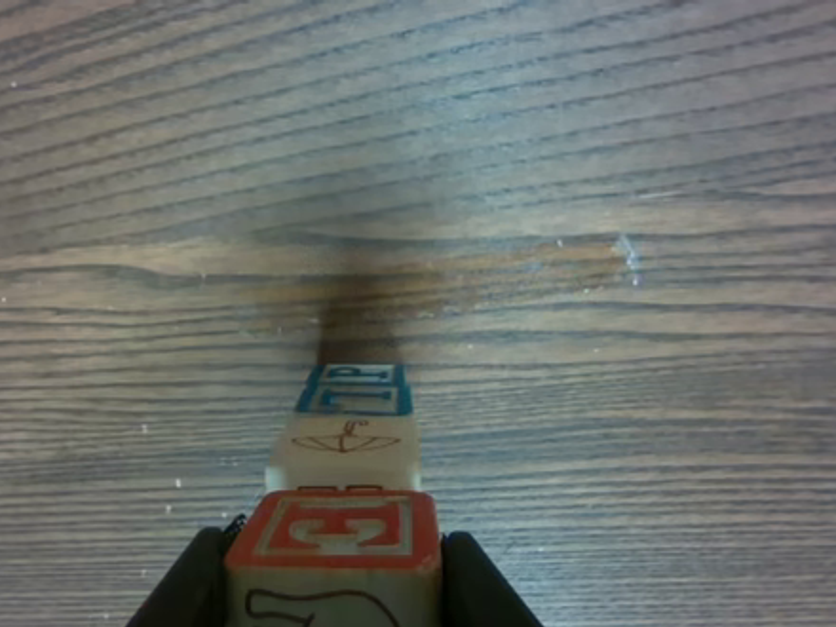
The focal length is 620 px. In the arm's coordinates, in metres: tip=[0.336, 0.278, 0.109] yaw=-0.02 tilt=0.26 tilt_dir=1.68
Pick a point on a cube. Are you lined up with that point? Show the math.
Cube: pixel (333, 559)
Where the gripper would land: (354, 565)
Gap right in the image ~ -0.002 m
Gap up in the image ~ 0.008 m
Image right, in the arm's axes = (cos(yaw), sin(yaw)) = (cos(-0.02), sin(-0.02)) = (1.000, -0.020)
Image up, in the arm's axes = (-sin(yaw), cos(yaw)) = (0.020, 1.000)
Move = gap right * image right + gap up * image up = -0.002 * (1.000, -0.020) + 0.008 * (0.020, 1.000) = (-0.002, 0.008) m
Goal = tip + move = (0.336, 0.278) + (-0.002, 0.008) = (0.334, 0.286) m
Length of the move = sqrt((-0.002)**2 + 0.008**2) = 0.008 m
Lined up (within 0.02 m)? 0.008 < 0.02, so yes
